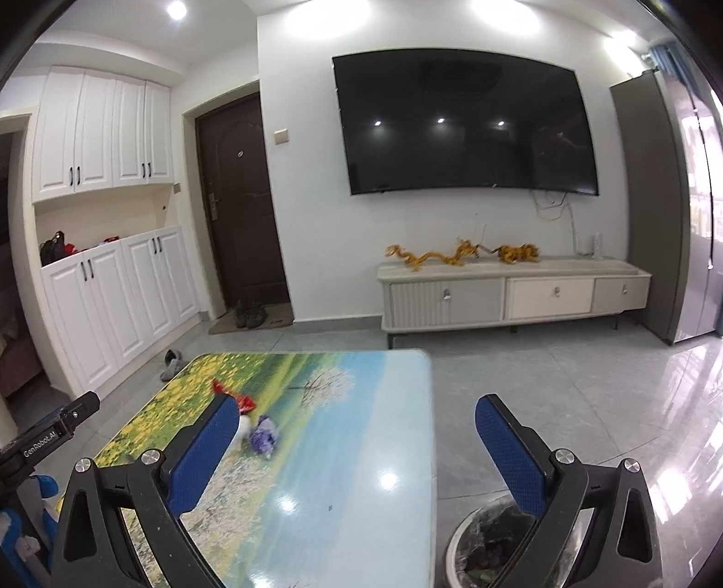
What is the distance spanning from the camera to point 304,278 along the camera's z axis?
173.6 centimetres

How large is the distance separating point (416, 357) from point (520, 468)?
48.4 cm

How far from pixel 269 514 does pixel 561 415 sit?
1.06 metres

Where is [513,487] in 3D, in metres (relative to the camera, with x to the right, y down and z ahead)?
(0.050, 0.061, 0.066)

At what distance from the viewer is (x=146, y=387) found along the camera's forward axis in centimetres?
133.2

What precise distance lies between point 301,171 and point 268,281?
3.889ft

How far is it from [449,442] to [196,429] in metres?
0.96

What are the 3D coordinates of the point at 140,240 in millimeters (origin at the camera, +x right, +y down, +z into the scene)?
(-1671, -446, 1639)

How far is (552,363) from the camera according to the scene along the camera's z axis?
1.12 metres

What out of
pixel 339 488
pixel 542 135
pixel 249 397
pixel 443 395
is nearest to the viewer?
pixel 339 488

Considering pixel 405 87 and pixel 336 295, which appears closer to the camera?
pixel 405 87

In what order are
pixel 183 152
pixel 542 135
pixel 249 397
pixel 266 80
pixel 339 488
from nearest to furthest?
pixel 339 488 → pixel 249 397 → pixel 542 135 → pixel 266 80 → pixel 183 152

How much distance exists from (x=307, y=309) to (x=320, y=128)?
1137 mm

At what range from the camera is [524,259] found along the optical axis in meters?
1.37

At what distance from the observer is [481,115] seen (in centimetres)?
122.3

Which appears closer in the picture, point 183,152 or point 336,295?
point 336,295

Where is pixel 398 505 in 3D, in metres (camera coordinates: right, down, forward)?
(0.042, 0.230, 0.246)

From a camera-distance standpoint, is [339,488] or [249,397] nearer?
[339,488]

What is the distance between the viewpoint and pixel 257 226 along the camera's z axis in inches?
90.12

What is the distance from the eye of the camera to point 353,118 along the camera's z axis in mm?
1313

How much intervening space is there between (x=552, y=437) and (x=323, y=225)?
1535mm

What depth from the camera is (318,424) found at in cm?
39.3

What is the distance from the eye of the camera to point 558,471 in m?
0.05
